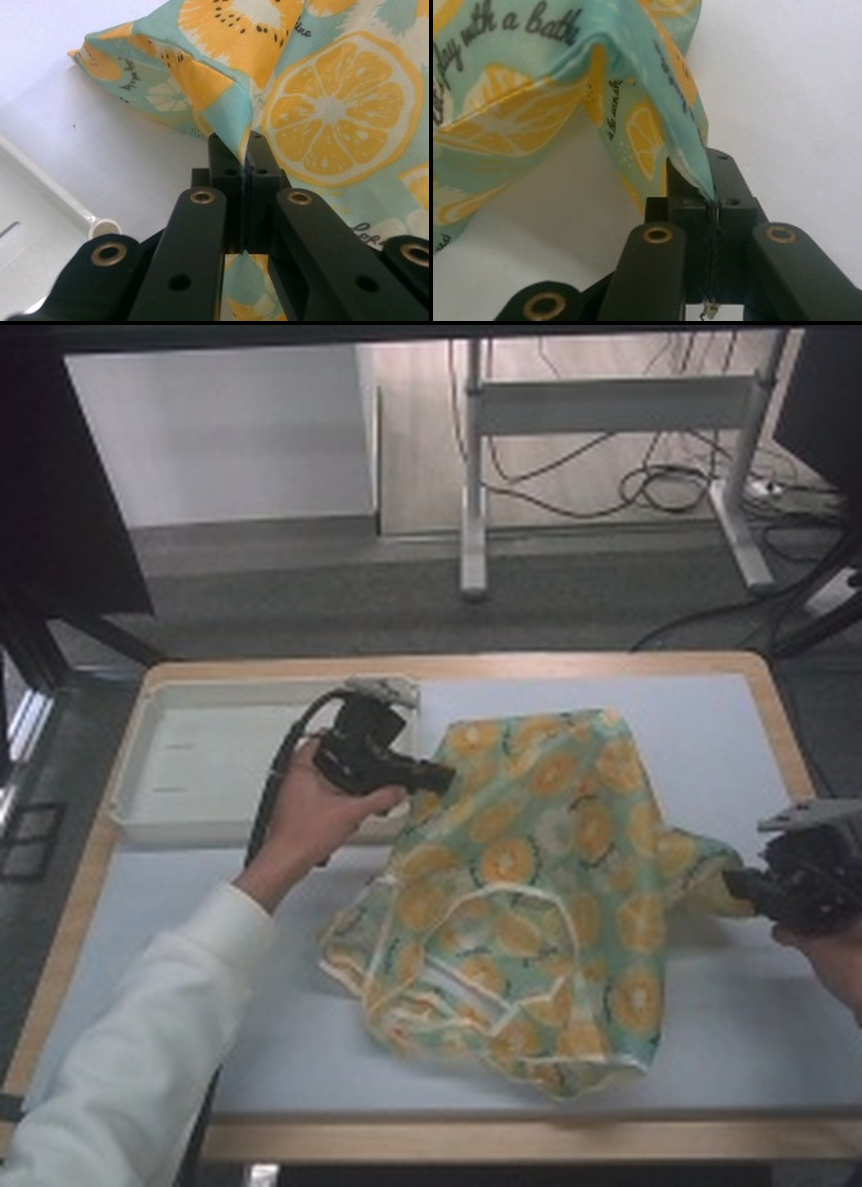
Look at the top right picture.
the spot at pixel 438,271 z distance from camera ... 6.2 inches
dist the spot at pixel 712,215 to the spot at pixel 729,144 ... 3.6 inches
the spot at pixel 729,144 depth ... 6.6 inches
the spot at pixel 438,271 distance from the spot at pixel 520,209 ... 1.6 inches
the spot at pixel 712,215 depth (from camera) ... 3.2 inches
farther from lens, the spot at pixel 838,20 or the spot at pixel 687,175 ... the spot at pixel 838,20
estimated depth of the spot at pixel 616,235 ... 6.2 inches
